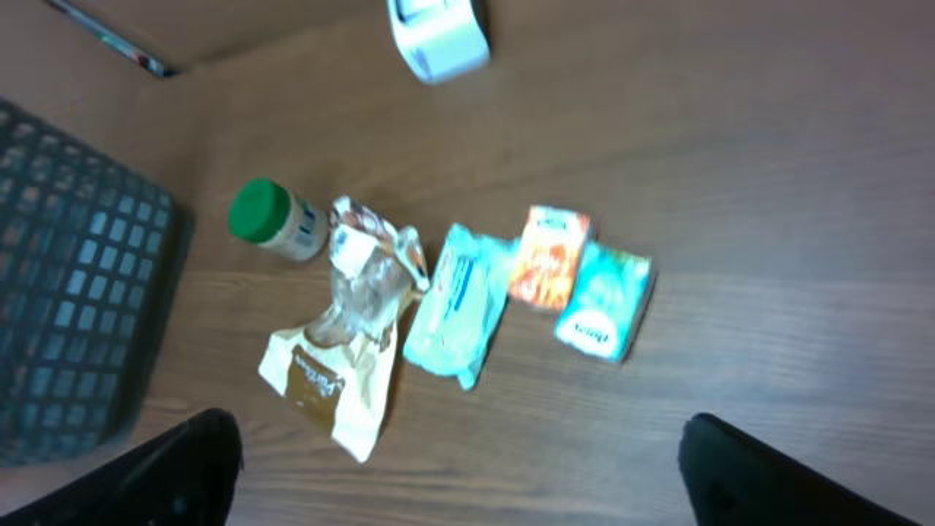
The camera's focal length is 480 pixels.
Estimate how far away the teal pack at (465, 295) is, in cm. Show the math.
True size ~ 12.6 cm
Edges: (435, 375), (488, 237)
Size in the image = sqrt((488 - 435)**2 + (375 - 237)**2) = 148 px
Distance = focal length * true size / size in the image = 480 * 12.6 / 148 = 40.9 cm
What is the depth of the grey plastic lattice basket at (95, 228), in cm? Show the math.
True size ~ 34.8 cm
Edges: (94, 151), (94, 446)
Size in the image = 446 - 151 = 295 px
Distance = focal length * true size / size in the image = 480 * 34.8 / 295 = 56.6 cm
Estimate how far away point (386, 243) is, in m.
0.44
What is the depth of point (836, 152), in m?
0.32
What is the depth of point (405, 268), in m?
0.43
